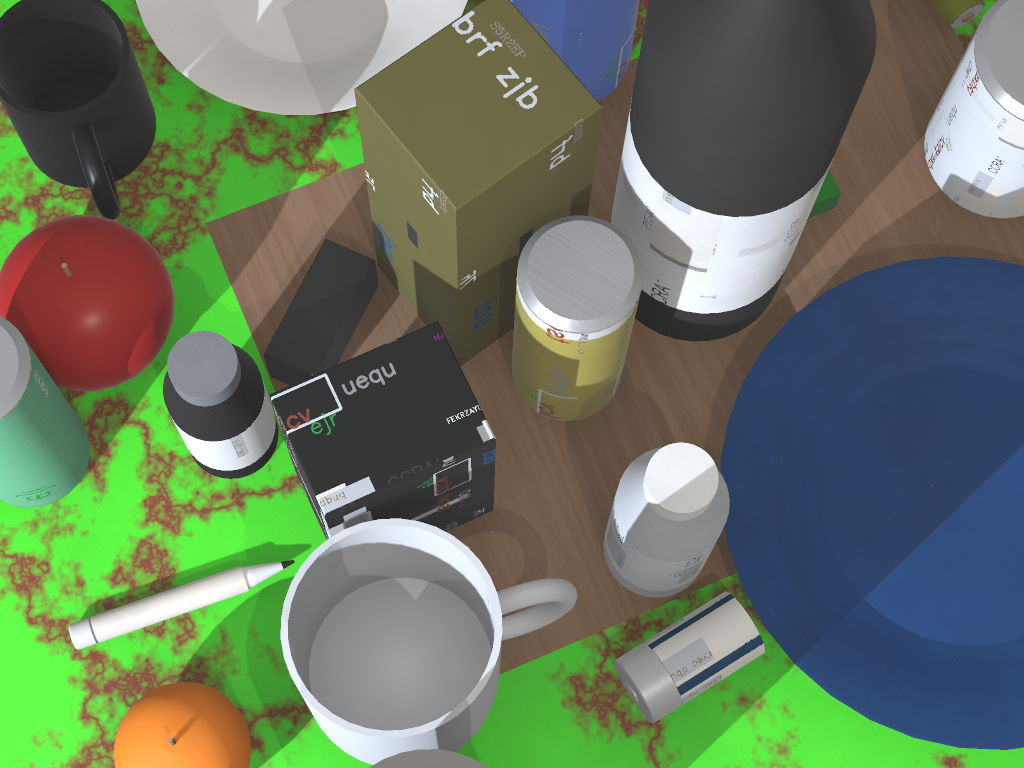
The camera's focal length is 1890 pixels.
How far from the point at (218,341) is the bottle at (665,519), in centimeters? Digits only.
20.5
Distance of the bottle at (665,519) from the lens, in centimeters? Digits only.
78.8
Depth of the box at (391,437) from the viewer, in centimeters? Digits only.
78.3
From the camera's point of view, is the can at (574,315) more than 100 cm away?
no
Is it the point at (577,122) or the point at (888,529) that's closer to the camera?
point at (577,122)
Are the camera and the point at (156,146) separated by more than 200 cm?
no
